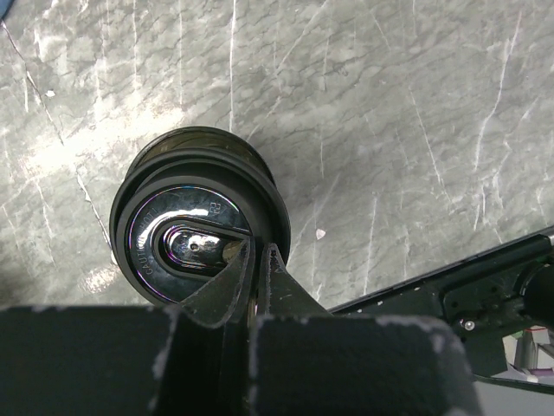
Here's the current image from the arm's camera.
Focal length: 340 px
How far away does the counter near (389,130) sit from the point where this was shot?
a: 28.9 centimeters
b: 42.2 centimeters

a

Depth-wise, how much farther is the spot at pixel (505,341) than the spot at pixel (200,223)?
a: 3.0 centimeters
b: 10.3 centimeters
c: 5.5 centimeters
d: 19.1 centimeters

d

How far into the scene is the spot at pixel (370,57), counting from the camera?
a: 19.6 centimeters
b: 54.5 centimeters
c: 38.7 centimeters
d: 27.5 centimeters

d

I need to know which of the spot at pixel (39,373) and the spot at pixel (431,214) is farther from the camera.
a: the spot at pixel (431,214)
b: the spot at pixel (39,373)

a

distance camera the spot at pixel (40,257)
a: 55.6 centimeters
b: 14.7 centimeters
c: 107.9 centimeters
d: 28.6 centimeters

d

